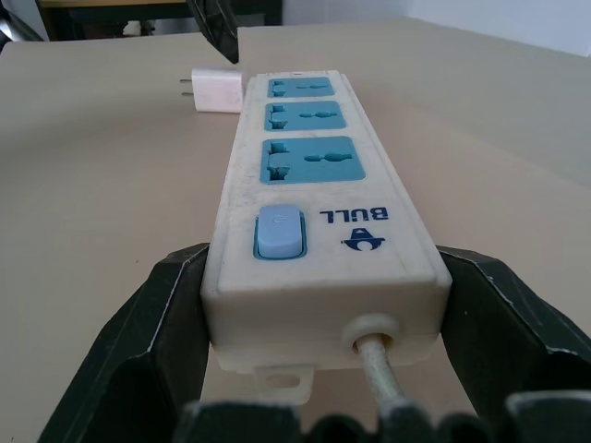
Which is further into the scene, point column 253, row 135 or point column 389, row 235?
Seen from the camera, of point column 253, row 135 and point column 389, row 235 the further one is point column 253, row 135.
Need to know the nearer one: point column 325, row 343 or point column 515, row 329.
Checking point column 325, row 343 against point column 515, row 329, the one with less depth is point column 515, row 329.
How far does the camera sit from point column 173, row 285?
Point column 173, row 285 has a depth from the camera of 7.0 centimetres.
